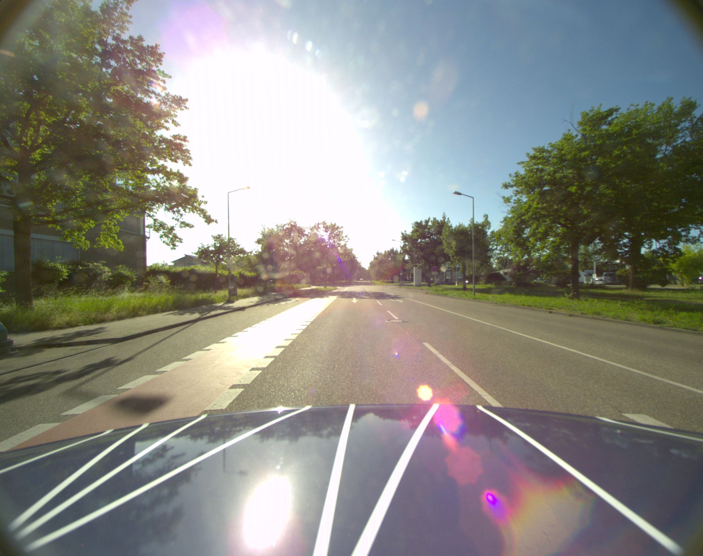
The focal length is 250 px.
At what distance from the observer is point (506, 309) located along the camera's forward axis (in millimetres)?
14144

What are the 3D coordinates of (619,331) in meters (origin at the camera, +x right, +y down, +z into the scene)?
(8.88, 1.70, 8.23)

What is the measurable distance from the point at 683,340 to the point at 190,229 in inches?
752

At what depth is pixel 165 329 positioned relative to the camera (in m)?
8.81

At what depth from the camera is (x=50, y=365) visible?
5.46 meters

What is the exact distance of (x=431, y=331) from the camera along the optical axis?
7.87m

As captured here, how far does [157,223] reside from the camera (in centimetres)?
1348

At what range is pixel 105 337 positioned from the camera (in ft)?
25.0

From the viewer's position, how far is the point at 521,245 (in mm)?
14950

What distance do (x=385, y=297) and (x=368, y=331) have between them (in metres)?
13.8

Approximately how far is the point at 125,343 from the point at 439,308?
45.1ft

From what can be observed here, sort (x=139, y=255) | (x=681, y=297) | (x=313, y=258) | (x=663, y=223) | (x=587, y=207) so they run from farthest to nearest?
(x=313, y=258), (x=139, y=255), (x=681, y=297), (x=587, y=207), (x=663, y=223)

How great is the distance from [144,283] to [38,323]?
1582 centimetres

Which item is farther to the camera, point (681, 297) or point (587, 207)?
point (681, 297)

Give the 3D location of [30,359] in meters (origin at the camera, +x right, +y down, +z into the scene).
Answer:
(-7.50, 1.84, 5.75)

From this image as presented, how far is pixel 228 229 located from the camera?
18.6 m

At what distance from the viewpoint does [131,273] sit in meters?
22.4

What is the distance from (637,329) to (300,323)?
467 inches

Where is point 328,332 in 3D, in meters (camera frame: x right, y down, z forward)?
(-0.79, 1.66, 7.95)

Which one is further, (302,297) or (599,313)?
(302,297)

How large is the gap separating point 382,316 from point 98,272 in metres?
19.0

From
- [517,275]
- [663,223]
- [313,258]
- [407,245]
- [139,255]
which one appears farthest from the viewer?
[407,245]

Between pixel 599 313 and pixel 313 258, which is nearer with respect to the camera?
pixel 599 313
